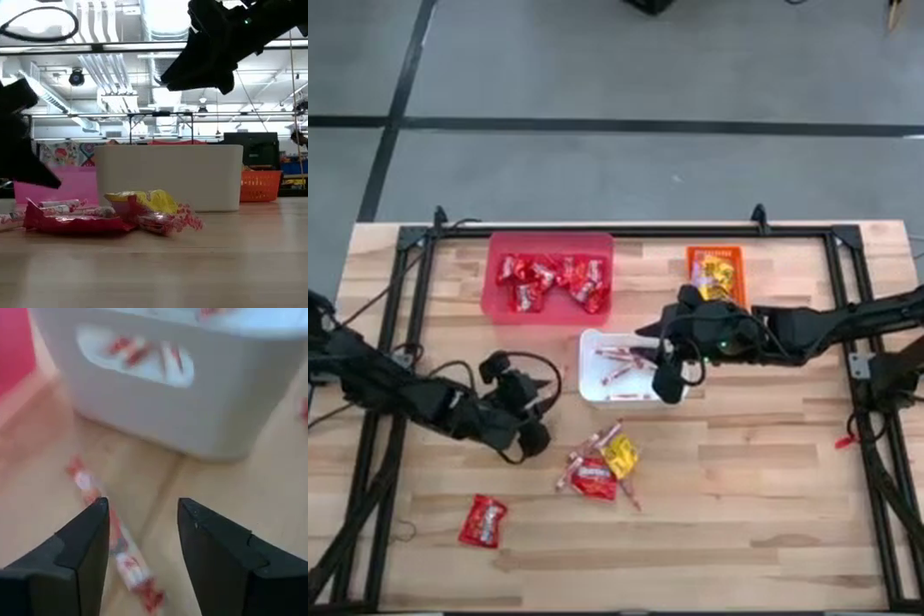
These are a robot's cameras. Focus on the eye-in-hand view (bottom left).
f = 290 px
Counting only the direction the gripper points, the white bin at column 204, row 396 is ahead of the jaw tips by 28 mm.
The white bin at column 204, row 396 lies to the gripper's right.
